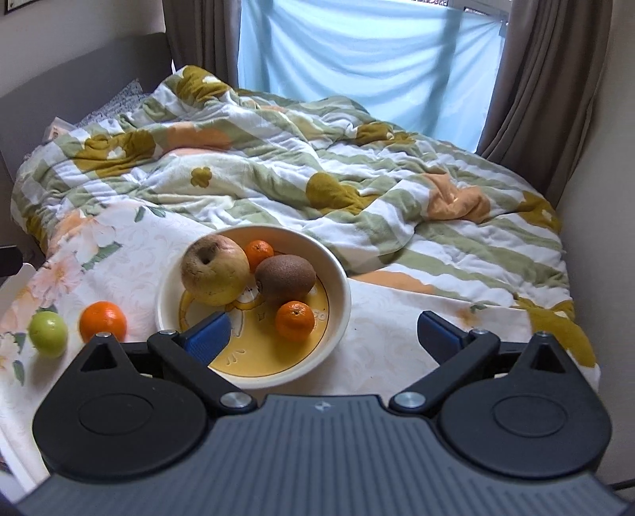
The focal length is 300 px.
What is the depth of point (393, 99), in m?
1.26
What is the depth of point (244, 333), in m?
0.28
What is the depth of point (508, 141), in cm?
101.1
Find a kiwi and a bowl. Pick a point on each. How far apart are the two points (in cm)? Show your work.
Kiwi: pixel (285, 278), depth ≈ 28.3 cm
Bowl: pixel (338, 289), depth ≈ 30.0 cm
Offset across the image ≈ 5.3 cm
Depth offset = 30.0 - 28.3 = 1.7 cm
Distance = √(offset across the image² + depth offset²) = √(5.3² + 1.7²) = 5.6 cm
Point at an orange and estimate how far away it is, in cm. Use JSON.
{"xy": [102, 316], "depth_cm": 22.7}
